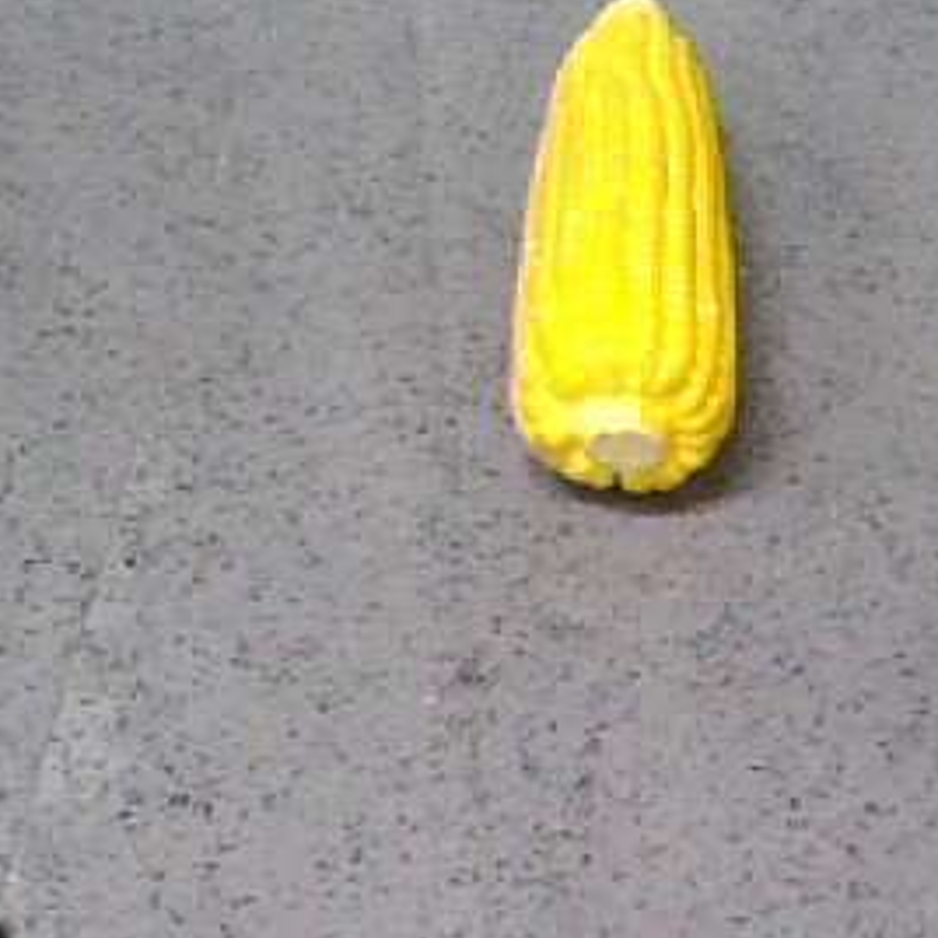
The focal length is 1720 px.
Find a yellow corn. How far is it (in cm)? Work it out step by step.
Pixel: (628, 320)
Edge pixels: (526, 237), (732, 247)
Size in pixels = √((732 - 526)² + (247 - 237)²) = 206 px
True size ≈ 4.8 cm
Depth = focal length × true size / size in pixels = 1720 × 4.8 / 206 = 40.1 cm
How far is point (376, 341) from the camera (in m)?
0.435
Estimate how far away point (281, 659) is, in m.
0.366
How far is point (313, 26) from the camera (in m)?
0.534
